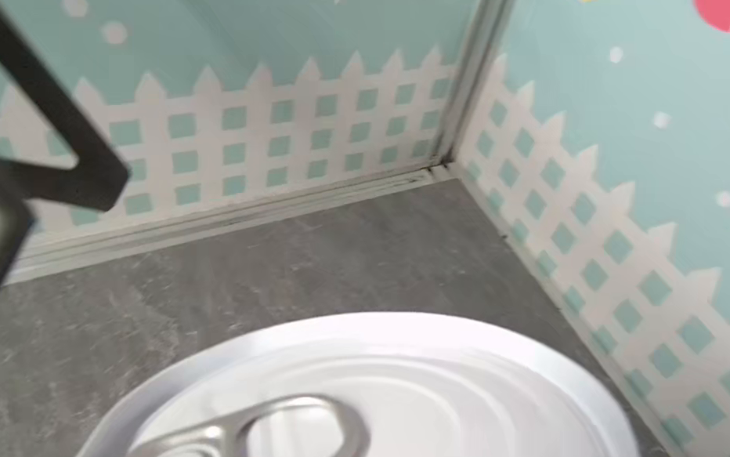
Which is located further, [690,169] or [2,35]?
[690,169]

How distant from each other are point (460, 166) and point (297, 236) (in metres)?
0.312

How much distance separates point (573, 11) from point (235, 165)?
0.435 meters

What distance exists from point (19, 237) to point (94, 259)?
55.4 cm

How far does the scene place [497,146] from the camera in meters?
0.755

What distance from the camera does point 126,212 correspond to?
653mm

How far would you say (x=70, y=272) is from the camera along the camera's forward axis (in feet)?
1.828

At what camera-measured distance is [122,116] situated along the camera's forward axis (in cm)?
57.1

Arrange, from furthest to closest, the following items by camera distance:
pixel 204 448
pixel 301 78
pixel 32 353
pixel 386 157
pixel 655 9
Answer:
pixel 386 157, pixel 301 78, pixel 655 9, pixel 32 353, pixel 204 448

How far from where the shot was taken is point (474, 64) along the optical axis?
739mm

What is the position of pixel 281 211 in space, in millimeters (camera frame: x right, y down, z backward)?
(-109, -19, -695)

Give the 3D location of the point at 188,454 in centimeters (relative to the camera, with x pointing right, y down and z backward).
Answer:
(-2.4, 2.9, -7.1)

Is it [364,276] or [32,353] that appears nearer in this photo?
[32,353]

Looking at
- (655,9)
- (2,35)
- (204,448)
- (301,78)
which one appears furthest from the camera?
(301,78)

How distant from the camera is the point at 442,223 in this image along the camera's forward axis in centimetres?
70.9

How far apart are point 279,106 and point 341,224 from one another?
0.154 metres

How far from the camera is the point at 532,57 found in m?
0.676

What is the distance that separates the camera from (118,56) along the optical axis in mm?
531

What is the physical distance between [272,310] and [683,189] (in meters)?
0.440

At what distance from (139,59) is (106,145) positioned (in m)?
0.414

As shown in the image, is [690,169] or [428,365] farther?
[690,169]

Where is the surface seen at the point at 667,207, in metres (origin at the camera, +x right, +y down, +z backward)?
(0.316, -0.019, -0.548)

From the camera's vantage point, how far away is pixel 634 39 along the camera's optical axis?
55.4cm
